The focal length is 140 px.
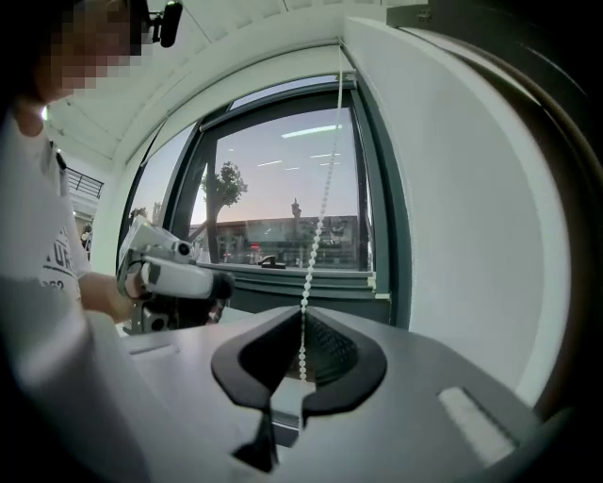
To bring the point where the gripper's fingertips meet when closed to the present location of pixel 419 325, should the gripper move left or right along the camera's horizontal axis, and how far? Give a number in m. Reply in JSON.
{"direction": "right", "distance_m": 0.217}

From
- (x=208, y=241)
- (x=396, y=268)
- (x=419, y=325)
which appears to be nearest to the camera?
(x=419, y=325)

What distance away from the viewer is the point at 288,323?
87 mm

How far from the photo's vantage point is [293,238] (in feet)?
1.366

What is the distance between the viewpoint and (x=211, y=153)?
59.5 centimetres

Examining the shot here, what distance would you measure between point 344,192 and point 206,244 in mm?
536

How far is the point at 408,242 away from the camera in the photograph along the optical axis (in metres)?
0.262

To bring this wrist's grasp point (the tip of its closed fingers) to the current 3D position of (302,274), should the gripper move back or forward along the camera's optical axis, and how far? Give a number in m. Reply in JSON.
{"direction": "forward", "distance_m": 0.237}

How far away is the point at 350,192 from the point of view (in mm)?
404

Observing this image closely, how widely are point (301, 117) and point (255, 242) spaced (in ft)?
1.884

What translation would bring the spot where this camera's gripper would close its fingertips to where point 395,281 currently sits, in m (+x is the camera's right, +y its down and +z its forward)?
(0.202, 0.040, 0.166)

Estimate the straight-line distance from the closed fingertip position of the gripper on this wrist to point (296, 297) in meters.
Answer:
0.249

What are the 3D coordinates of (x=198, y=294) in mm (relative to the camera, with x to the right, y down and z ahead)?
(-87, 46, 95)

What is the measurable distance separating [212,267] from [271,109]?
70.4 centimetres

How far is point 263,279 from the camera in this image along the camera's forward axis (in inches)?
14.25

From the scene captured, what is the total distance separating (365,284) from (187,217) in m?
0.737

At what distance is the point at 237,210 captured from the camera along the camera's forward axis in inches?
19.33

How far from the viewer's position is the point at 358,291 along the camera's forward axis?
0.981 feet

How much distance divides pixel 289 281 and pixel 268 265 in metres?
0.099

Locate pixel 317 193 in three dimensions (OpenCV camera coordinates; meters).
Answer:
(0.036, -0.140, 0.431)

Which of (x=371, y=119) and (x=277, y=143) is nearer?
(x=371, y=119)

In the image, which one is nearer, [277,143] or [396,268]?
[396,268]

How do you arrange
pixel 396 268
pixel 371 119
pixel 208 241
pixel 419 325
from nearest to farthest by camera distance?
pixel 419 325 → pixel 396 268 → pixel 371 119 → pixel 208 241

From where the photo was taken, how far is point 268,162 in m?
0.505

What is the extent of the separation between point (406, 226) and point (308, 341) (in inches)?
11.63

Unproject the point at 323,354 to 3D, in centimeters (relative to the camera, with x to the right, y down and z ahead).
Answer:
(1.2, 7.7, 7.9)

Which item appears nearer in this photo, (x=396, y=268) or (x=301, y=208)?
(x=396, y=268)
